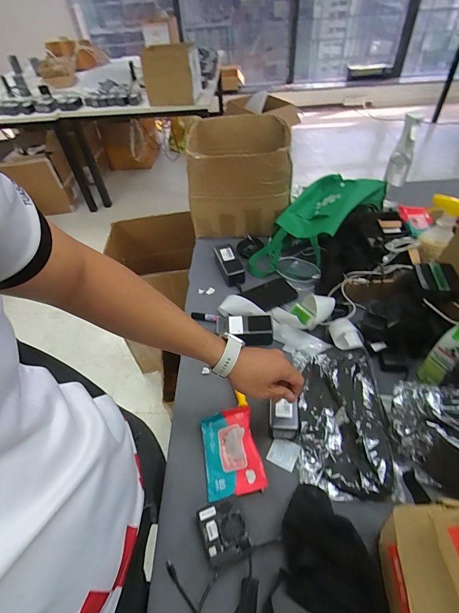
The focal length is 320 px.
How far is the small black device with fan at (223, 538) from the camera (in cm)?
49.2
